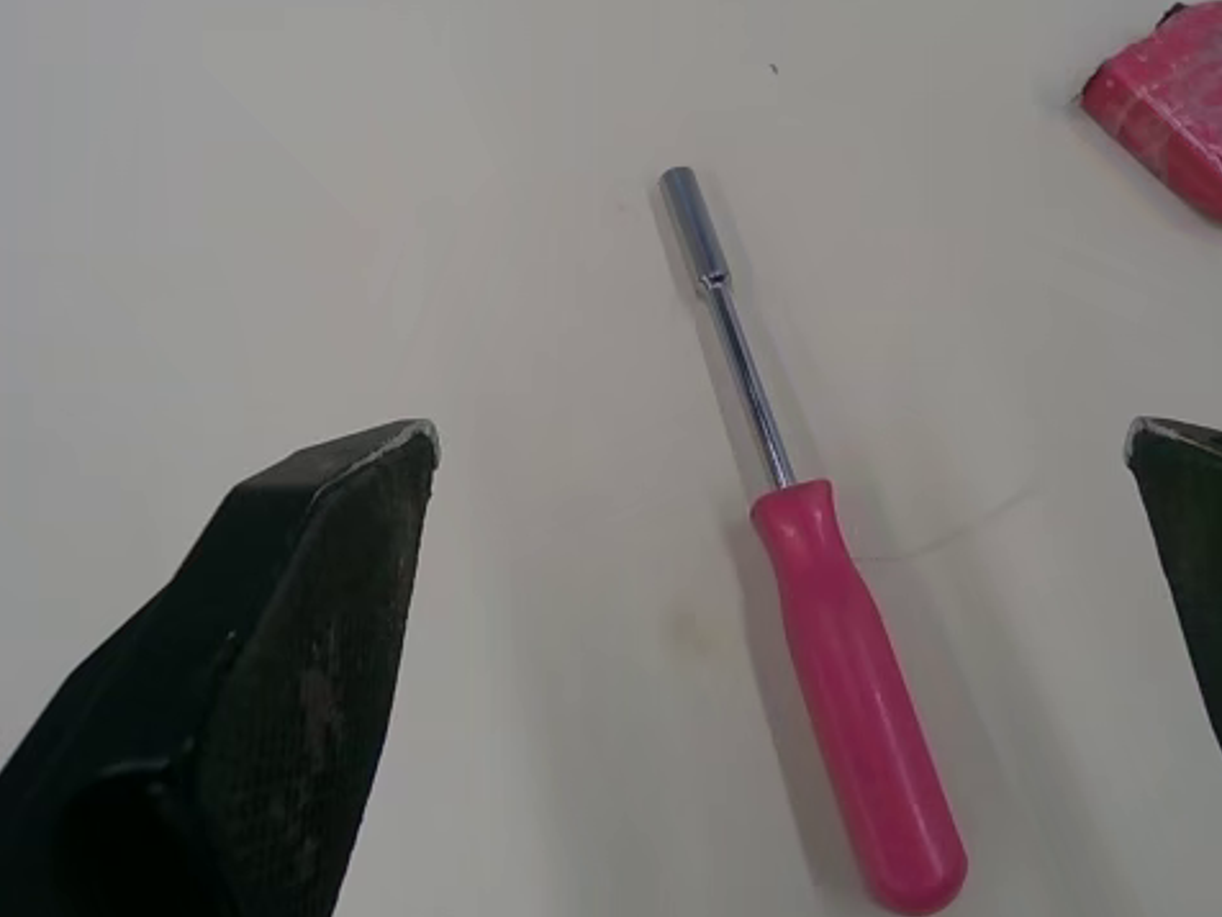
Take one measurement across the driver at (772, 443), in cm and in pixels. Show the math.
True size: about 17.8 cm
Edges: (681, 168), (929, 914)
Size in pixels = sqrt((929 - 681)^2 + (914 - 168)^2) = 786 px
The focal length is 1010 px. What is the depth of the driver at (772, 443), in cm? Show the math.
Depth = focal length * true size / size in pixels = 1010 * 17.8 / 786 = 22.9 cm
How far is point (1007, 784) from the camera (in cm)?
21.8
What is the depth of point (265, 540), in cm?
7.0
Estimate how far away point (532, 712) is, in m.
0.216
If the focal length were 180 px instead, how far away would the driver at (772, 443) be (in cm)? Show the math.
Depth = focal length * true size / size in pixels = 180 * 17.8 / 786 = 4.1 cm
